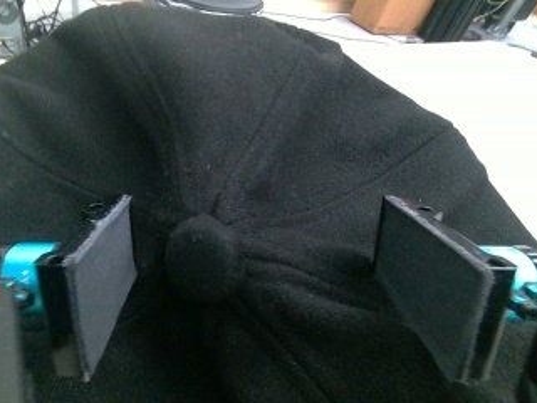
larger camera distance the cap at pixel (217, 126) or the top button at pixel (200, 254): The cap.
